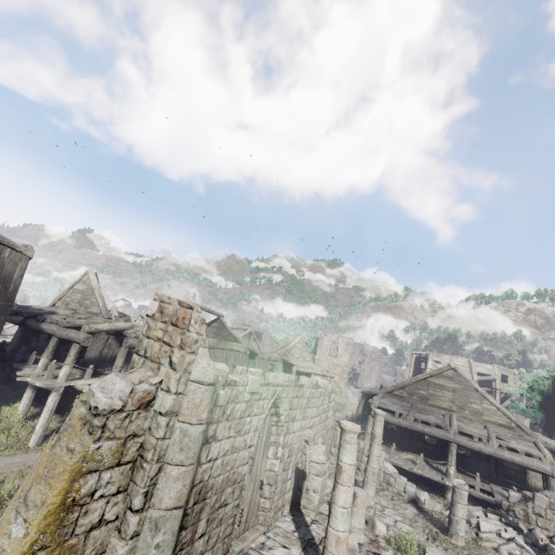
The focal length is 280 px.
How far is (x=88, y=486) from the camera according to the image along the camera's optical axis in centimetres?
392

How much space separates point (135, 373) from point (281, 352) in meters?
30.3

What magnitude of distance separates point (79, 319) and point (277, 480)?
1505cm

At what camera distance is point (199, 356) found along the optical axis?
5082 millimetres

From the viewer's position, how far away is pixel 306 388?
11.5 metres

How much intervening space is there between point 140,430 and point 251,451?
430 centimetres

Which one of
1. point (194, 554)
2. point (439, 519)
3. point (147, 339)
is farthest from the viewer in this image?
point (439, 519)

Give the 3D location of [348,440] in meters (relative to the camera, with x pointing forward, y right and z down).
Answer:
(7.64, 1.94, 4.50)

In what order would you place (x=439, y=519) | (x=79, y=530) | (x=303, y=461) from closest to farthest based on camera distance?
(x=79, y=530) → (x=303, y=461) → (x=439, y=519)

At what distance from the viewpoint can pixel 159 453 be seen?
459cm

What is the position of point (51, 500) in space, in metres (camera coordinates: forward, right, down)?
(3.57, -2.90, 2.87)

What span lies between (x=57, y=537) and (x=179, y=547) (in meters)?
3.12

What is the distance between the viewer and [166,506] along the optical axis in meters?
4.54

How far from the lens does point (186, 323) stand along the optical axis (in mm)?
5043

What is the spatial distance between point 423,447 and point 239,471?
1585 cm

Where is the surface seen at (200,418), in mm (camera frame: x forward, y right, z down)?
(4941, -1367, 2509)

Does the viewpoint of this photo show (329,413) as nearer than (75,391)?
Yes

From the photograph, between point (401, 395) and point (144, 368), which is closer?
point (144, 368)

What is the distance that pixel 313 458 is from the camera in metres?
11.5

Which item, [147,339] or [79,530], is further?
[147,339]

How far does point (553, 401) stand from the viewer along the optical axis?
938 inches

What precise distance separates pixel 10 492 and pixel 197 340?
927cm

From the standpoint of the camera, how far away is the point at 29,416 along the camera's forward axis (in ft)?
47.6
